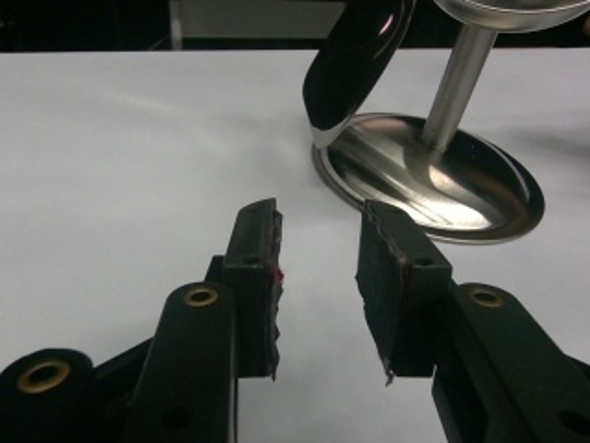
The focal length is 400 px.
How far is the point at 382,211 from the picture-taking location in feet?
0.325

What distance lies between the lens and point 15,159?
221 mm

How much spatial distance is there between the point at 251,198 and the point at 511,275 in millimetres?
139

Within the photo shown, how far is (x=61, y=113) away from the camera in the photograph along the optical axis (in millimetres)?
266

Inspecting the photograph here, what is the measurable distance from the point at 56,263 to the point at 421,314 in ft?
0.519

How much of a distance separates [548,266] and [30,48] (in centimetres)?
208.2

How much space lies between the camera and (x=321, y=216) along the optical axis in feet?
0.714

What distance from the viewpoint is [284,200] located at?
0.225m

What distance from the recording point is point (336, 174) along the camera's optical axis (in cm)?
24.0

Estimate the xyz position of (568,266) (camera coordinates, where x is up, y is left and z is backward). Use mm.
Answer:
(-24, -143, -212)

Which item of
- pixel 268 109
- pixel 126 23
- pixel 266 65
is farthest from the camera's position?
pixel 126 23

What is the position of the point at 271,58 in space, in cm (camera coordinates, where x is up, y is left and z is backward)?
(16.1, 2.3, -39.4)

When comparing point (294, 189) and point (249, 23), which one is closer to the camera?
point (294, 189)

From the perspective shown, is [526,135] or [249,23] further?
[249,23]

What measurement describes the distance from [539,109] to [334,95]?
0.277 meters

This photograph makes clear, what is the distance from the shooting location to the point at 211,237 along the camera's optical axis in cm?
19.5

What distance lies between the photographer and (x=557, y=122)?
1.181 ft

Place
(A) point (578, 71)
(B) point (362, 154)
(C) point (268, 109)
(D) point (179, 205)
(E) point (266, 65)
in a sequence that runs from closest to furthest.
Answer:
(D) point (179, 205), (B) point (362, 154), (C) point (268, 109), (E) point (266, 65), (A) point (578, 71)

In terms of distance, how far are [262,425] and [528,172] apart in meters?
0.235

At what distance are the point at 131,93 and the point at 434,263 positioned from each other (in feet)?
0.961

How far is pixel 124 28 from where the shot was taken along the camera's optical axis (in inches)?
73.42

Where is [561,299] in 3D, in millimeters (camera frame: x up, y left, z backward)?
(-37, -126, -193)

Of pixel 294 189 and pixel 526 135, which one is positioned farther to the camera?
pixel 526 135
